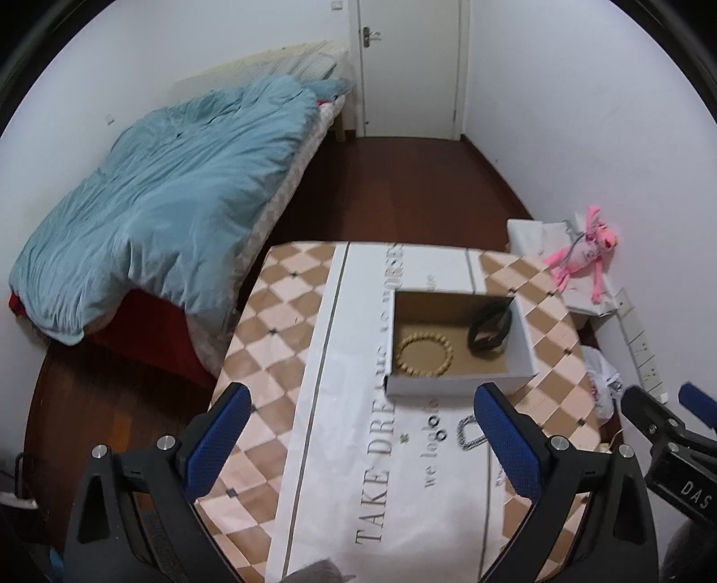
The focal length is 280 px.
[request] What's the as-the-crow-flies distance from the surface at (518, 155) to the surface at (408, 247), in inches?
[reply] around 51.5 inches
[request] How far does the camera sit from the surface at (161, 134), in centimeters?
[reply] around 114.4 centimeters
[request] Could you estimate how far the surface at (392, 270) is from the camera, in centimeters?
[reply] around 47.4 centimeters
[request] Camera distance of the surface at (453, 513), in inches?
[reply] around 9.4 inches
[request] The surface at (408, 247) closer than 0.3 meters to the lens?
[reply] no
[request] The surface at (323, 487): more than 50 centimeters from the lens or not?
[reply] no
